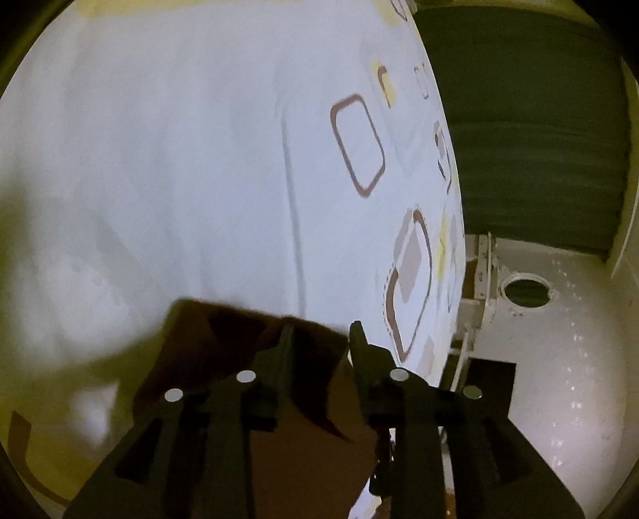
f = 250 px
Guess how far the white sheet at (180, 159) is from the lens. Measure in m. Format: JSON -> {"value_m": 0.106}
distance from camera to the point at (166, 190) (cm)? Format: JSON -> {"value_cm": 10.3}
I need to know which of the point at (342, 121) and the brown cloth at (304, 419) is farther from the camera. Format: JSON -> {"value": "point at (342, 121)"}
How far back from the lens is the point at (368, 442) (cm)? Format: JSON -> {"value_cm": 17.4}
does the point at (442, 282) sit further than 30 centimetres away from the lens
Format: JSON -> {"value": true}
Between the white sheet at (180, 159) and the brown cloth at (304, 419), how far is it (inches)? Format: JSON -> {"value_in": 7.3}
